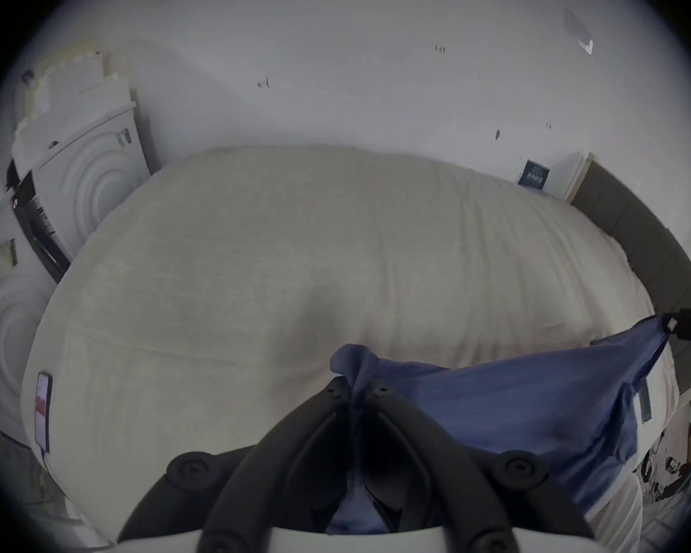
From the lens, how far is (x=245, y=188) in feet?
1.69

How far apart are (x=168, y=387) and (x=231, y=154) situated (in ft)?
2.57

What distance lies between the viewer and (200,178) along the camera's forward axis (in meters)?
0.57

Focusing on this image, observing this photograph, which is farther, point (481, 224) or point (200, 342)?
point (481, 224)

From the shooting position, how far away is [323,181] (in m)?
0.55

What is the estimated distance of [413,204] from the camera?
0.50m

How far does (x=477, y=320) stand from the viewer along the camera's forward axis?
0.30 meters

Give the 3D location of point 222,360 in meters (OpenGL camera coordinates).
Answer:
(-0.155, -0.103, -0.247)

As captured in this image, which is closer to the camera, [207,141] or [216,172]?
[216,172]

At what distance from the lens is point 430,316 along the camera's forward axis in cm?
30.3

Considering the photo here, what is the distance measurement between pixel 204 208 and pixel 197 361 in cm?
37.0

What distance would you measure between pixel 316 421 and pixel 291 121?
3.235 ft

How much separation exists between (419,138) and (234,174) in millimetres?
711

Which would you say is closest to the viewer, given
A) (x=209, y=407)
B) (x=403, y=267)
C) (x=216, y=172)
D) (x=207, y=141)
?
(x=209, y=407)

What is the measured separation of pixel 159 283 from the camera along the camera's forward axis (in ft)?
1.02

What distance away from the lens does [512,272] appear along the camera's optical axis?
37.7 cm

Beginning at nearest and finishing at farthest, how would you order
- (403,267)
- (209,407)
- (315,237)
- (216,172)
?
(209,407), (403,267), (315,237), (216,172)

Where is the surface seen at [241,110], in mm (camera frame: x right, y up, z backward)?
(-431, 680, -714)

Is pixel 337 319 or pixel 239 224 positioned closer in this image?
pixel 337 319

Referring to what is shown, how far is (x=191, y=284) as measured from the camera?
316 millimetres

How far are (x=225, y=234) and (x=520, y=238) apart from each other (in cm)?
68.2

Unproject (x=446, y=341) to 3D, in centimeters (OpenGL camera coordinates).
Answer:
(13.6, -8.7, -27.9)

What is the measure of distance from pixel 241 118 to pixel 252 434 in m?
1.04
